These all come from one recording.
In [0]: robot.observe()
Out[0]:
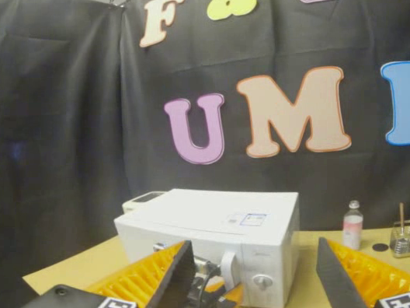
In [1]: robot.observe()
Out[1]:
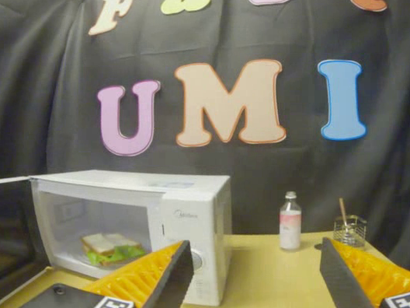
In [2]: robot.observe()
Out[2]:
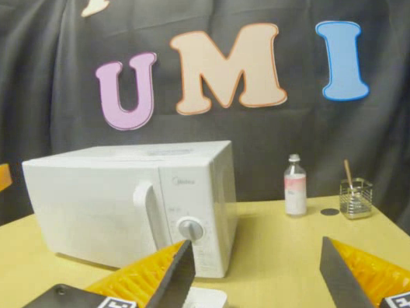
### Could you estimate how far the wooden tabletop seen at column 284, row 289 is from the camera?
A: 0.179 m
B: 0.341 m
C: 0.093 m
B: 0.341 m

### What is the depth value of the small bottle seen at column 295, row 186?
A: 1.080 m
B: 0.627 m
B: 0.627 m

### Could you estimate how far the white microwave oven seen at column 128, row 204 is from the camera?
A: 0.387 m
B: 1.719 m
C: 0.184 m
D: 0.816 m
A: 0.387 m

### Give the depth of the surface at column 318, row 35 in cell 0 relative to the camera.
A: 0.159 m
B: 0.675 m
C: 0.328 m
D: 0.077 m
B: 0.675 m

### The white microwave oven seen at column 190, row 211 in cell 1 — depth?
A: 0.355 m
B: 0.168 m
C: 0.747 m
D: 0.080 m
A: 0.355 m

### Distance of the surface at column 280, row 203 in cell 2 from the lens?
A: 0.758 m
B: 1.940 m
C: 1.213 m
A: 0.758 m

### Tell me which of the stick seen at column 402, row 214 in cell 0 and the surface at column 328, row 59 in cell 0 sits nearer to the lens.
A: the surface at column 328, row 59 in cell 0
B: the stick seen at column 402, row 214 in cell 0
B: the stick seen at column 402, row 214 in cell 0

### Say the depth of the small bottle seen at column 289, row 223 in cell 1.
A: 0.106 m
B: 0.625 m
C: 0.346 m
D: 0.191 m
B: 0.625 m

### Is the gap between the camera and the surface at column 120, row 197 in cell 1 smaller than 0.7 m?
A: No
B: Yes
B: Yes

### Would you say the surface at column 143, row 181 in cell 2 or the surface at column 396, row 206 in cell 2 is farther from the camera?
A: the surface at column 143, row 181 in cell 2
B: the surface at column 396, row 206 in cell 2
B: the surface at column 396, row 206 in cell 2

